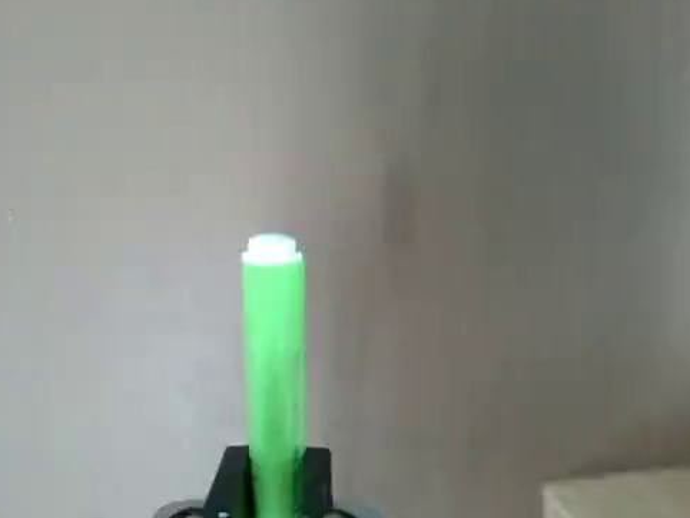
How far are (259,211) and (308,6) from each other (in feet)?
0.398

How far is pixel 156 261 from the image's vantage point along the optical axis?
0.340 m

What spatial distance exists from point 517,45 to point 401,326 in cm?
17.8

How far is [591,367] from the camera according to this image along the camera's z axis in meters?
0.350

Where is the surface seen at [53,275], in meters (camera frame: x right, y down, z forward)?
(-0.184, 0.010, 0.338)

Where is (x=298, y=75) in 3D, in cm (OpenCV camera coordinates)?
(-2.8, -10.8, 33.3)

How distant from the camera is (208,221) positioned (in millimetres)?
339

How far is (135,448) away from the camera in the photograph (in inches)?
13.63

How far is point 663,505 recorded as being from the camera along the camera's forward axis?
0.319m

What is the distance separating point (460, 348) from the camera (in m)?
0.347

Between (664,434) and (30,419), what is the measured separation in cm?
40.7

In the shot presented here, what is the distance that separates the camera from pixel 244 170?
0.337 meters

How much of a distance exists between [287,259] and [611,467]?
312 millimetres

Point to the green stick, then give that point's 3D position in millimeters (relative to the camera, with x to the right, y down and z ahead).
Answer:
(274, 347), at (-19, 23, 143)

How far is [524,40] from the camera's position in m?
0.335
